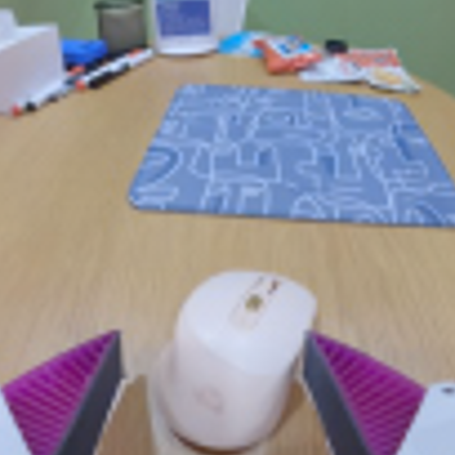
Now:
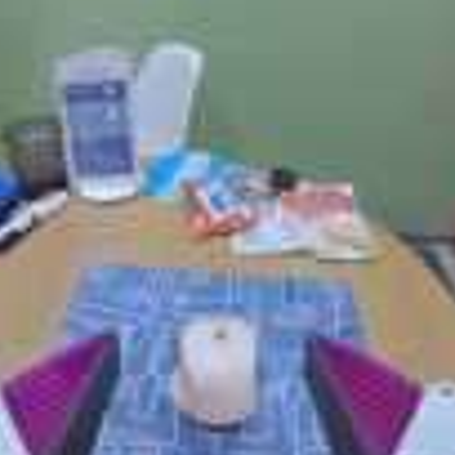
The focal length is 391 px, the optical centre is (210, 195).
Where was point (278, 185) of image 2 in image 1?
[332, 49]
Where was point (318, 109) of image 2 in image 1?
[356, 32]
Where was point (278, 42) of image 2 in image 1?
out of view
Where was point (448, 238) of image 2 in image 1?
out of view
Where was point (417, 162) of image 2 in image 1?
[449, 87]
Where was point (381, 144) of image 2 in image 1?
[415, 68]
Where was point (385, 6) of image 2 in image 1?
out of view
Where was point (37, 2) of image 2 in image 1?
out of view
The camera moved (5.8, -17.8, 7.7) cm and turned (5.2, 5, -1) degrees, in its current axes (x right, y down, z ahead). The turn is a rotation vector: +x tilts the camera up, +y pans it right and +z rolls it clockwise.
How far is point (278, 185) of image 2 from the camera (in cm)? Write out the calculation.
In image 1: (332, 49)
Lens distortion: too large to triangulate
Depth ≈ 58.1 cm
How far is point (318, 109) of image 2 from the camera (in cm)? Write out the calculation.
In image 1: (356, 32)
Lens distortion: too large to triangulate
Depth ≈ 131.8 cm
